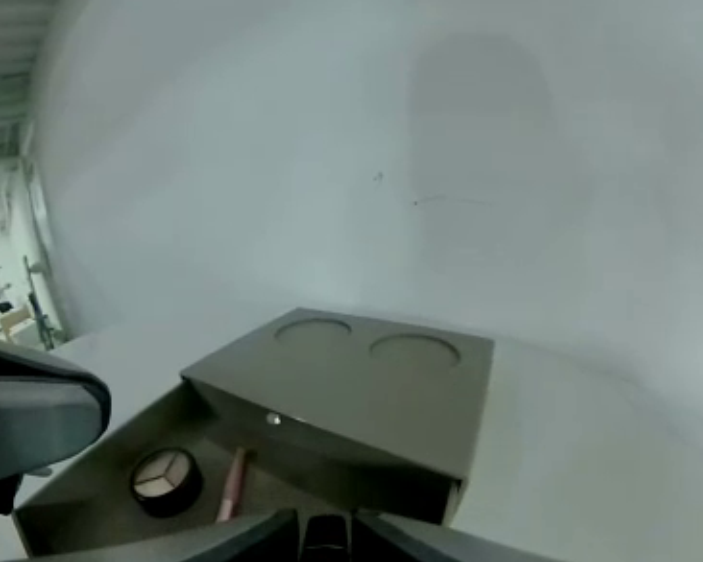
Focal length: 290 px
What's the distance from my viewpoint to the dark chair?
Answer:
I can't spot any dark chair.
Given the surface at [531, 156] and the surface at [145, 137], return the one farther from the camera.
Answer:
The more distant is the surface at [145, 137].
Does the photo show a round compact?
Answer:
yes
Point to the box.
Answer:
[87, 516]
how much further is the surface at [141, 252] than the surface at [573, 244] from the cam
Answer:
About 50.7 cm.
